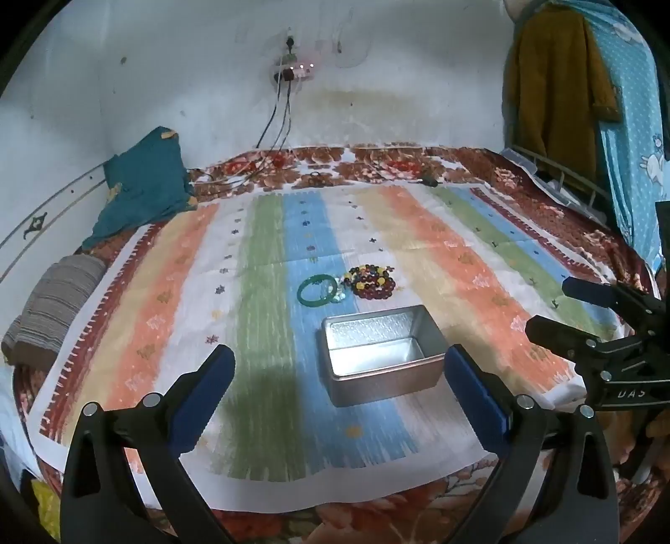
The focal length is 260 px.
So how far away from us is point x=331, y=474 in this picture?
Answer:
~196 millimetres
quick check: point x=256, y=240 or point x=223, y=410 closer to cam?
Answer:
point x=223, y=410
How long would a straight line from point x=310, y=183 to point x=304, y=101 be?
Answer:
~415 millimetres
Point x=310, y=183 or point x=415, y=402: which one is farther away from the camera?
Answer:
point x=310, y=183
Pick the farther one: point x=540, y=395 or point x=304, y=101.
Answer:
point x=304, y=101
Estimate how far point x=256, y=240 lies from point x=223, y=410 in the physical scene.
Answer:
~411 millimetres
